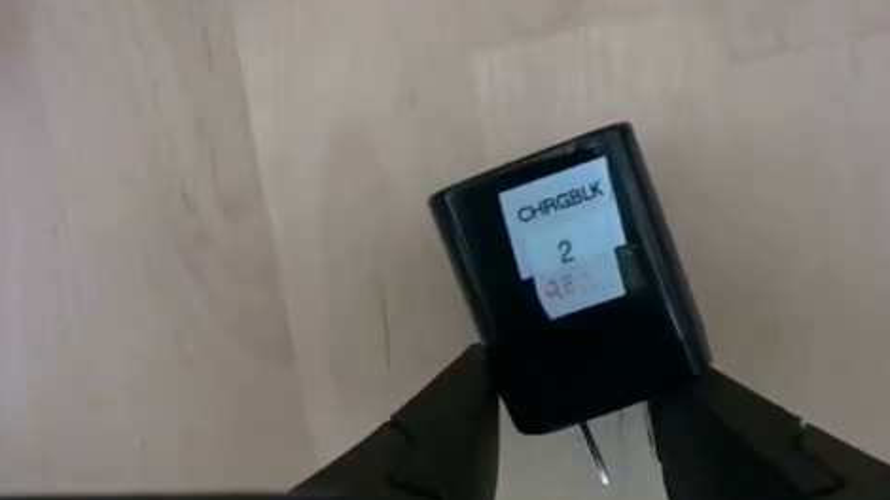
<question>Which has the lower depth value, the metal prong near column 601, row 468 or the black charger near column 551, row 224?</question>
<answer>black charger</answer>
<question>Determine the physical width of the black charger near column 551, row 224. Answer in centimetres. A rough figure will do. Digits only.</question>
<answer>3</answer>
